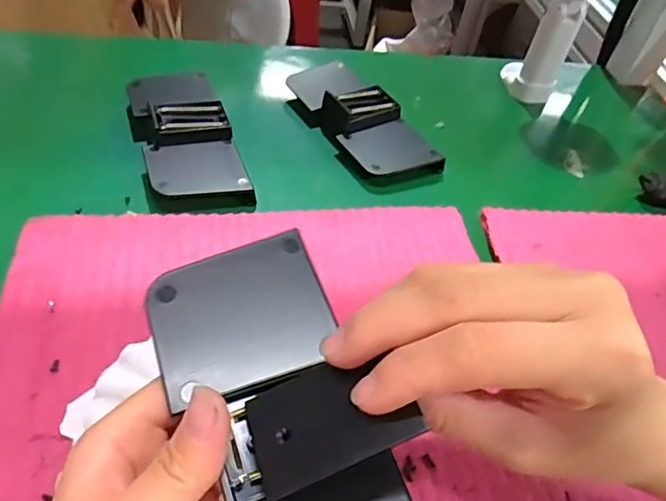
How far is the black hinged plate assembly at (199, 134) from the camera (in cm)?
45.6
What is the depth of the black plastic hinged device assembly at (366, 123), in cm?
50.1
